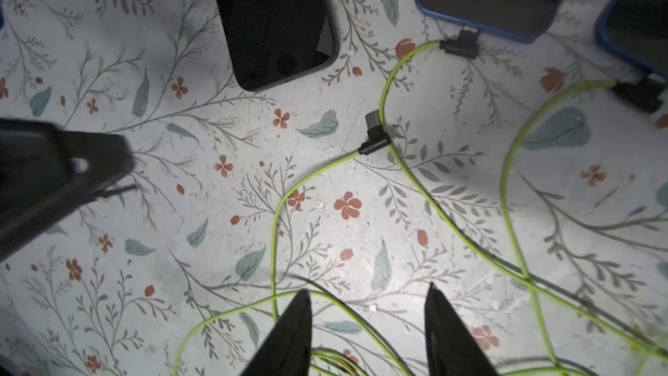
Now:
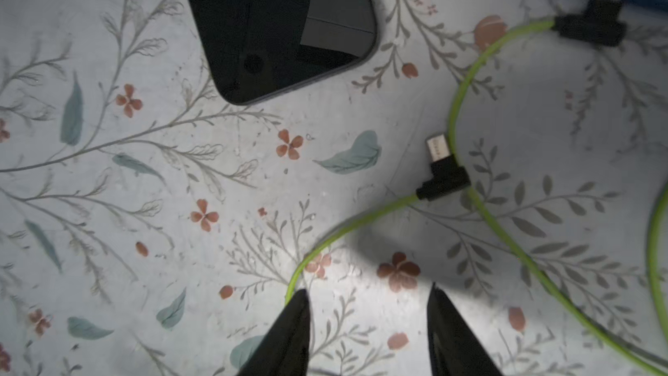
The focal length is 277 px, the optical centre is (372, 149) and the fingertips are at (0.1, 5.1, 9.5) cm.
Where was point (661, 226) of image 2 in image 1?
[509, 175]
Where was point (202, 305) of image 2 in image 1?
[218, 230]
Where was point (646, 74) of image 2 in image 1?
[497, 77]
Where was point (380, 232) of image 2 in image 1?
[336, 178]
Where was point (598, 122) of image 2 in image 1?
[470, 107]
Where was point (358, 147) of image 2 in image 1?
[324, 121]
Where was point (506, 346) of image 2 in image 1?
[416, 257]
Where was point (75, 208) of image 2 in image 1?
[137, 161]
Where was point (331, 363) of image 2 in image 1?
[303, 271]
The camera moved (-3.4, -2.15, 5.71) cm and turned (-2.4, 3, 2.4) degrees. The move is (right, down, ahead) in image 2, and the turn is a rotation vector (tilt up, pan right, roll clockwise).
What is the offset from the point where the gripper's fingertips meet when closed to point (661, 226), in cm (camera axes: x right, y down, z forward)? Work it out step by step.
Match in image 1: (509, 175)
Lens distortion: small
With the camera's turn undone = (509, 175) rotated by (2.4, -3, -2.4) degrees = (492, 158)
Shift in x = 492 - 661 = -169 px
Pixels from centre = 492 - 372 = 120 px
Depth = (focal length × move right - pixels from centre × move ahead) / shift = (277 × (-3.4) - 120 × 5.71) / (-169) = (-941.8 - 685.2) / (-169) = -1627 / (-169) = 9.6 cm
Right of the camera ≈ 10.1 cm
Down from the camera ≈ 2.5 cm
From the fingertips = (right, down, depth) - fingertips = (10.1, 2.5, 9.6) - (0.1, 5.1, 9.5) = (10.0, -2.6, 0.1) cm
Is that point where the fingertips would close? no
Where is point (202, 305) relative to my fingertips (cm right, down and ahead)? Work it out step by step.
Match in image 1: (218, 230)
Lens distortion: small
With the camera's turn undone = (218, 230) rotated by (2.4, -3, -2.4) degrees = (204, 227)
Shift in y = 227 - 305 = -78 px
Pixels from centre = 227 - 149 = 78 px
Depth = (focal length × move down - pixels from centre × move ahead) / shift = (277 × (-2.15) - 78 × 5.71) / (-78) = (-595.55 - 445.38) / (-78) = -1040.93 / (-78) = 13.3 cm
Right of the camera ≈ -8.2 cm
Down from the camera ≈ 7.0 cm
From the fingertips = (right, down, depth) - fingertips = (-8.2, 7.0, 13.3) - (0.1, 5.1, 9.5) = (-8.3, 1.9, 3.8) cm
Is that point where the fingertips would close? no
